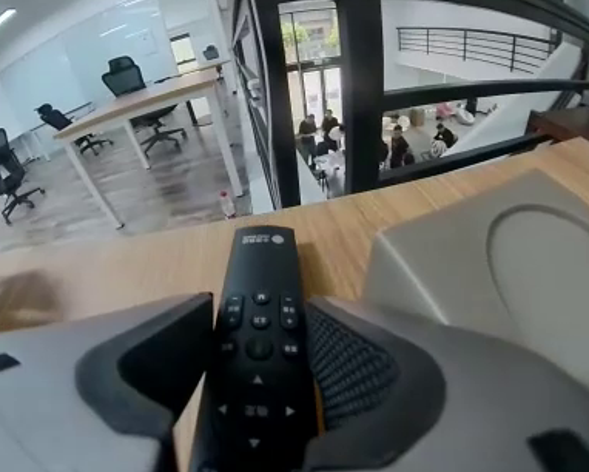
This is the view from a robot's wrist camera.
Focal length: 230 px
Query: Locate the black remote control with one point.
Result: column 255, row 360
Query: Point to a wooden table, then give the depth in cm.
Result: column 105, row 267, 17.0 cm
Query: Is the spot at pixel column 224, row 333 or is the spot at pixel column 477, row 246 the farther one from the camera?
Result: The spot at pixel column 224, row 333
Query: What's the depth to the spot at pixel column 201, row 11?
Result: 269.5 cm
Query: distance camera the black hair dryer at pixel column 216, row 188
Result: I can't answer that: there isn't a black hair dryer in the photo.
